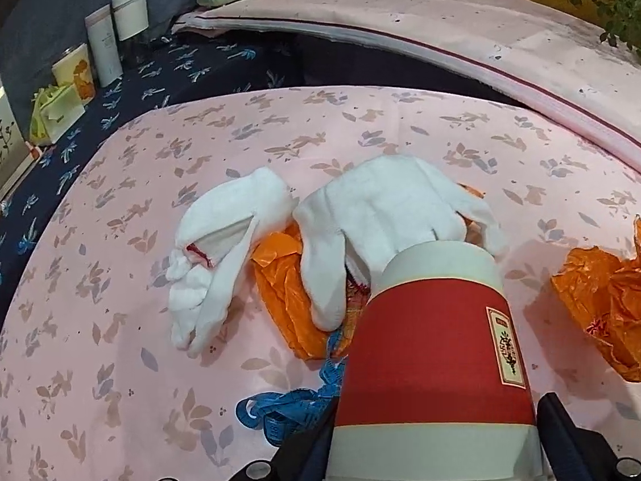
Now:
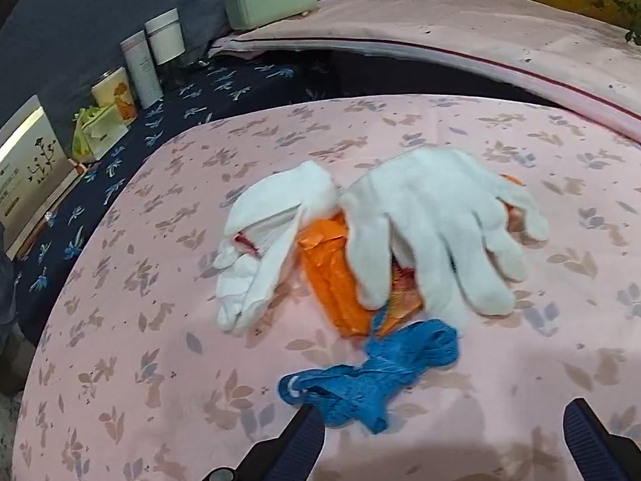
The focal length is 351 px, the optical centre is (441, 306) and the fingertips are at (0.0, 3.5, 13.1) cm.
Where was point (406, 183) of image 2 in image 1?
[364, 199]
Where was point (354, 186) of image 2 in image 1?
[309, 199]
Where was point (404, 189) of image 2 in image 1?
[362, 205]
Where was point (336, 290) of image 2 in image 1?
[291, 309]
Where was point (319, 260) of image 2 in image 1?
[273, 278]
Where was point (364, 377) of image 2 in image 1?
[321, 403]
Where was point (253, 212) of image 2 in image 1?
[206, 223]
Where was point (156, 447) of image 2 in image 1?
[120, 468]
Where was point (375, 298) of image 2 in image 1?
[330, 319]
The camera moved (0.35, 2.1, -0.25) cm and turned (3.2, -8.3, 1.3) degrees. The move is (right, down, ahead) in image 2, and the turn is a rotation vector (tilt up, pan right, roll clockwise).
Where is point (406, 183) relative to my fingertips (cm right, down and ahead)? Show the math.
Same point in image 1: (364, 199)
Lens distortion: small
Corrected for the turn = (364, 199) rotated by (-3.2, 8.3, -1.3) degrees = (415, 223)
Disparity in y = 223 − 183 = 40 px
Pixels from centre = 223 − 306 = -83 px
Depth = (focal length × move down − pixels from centre × move ahead) / disparity = (351 × 2.1 − (-83) × (-0.25)) / 40 = (737.1 − 20.75) / 40 = 716.35 / 40 = 17.9 cm
Right of the camera ≈ -1.8 cm
Down from the camera ≈ -6.6 cm
From the fingertips = (right, down, depth) − fingertips = (-1.8, -6.6, 17.9) − (0.0, 3.5, 13.1) = (-1.8, -10.1, 4.8) cm
Would closing now pinch that exact spot? no
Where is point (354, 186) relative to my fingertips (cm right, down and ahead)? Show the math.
Same point in image 1: (309, 199)
Lens distortion: large, but it has little effect on this depth
Corrected for the turn = (309, 199) rotated by (-3.2, 8.3, -1.3) degrees = (364, 226)
Disparity in y = 226 − 186 = 40 px
Pixels from centre = 226 − 306 = -80 px
Depth = (focal length × move down − pixels from centre × move ahead) / disparity = (351 × 2.1 − (-80) × (-0.25)) / 40 = (737.1 − 20) / 40 = 717.1 / 40 = 17.9 cm
Right of the camera ≈ -4.8 cm
Down from the camera ≈ -6.6 cm
From the fingertips = (right, down, depth) − fingertips = (-4.8, -6.6, 17.9) − (0.0, 3.5, 13.1) = (-4.8, -10.1, 4.8) cm
Would closing now pinch that exact spot? no
